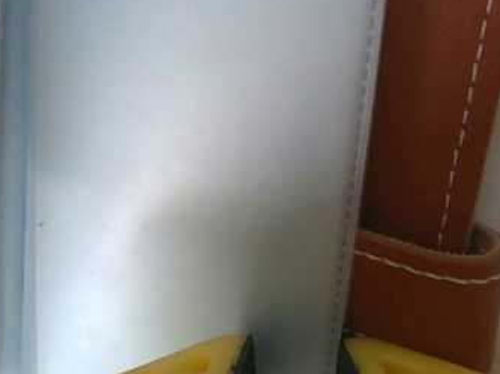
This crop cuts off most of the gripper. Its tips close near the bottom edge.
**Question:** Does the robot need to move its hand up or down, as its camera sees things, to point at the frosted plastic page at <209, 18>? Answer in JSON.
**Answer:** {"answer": "up"}

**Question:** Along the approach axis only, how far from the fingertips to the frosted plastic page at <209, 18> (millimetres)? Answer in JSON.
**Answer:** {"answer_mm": 9}

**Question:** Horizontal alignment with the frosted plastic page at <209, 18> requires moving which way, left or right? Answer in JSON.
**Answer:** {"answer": "left"}

